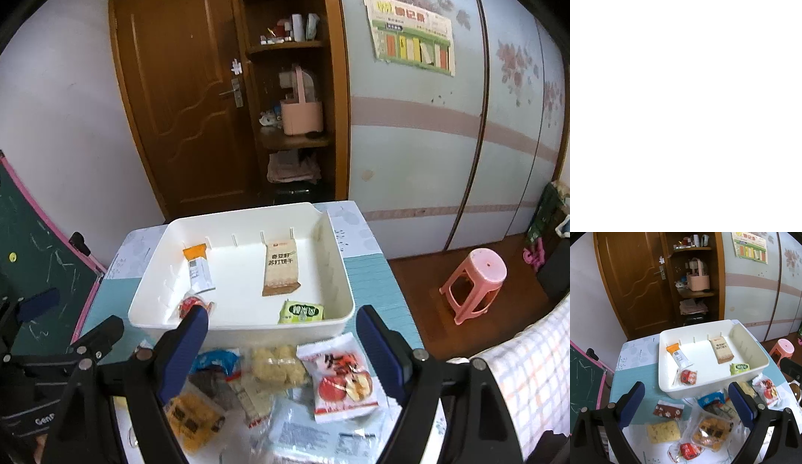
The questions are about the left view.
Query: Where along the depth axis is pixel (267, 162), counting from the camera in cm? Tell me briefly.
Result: About 147.9 cm from the camera.
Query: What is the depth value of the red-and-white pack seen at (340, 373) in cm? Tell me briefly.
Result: Depth: 21.7 cm.
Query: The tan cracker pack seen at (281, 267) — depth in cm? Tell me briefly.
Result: 39.9 cm, roughly.
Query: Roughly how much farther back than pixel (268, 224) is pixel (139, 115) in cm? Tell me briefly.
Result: The gap is 74.0 cm.
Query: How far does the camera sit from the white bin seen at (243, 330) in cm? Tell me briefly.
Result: 24.5 cm from the camera.
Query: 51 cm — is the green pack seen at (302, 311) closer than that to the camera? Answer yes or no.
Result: Yes.
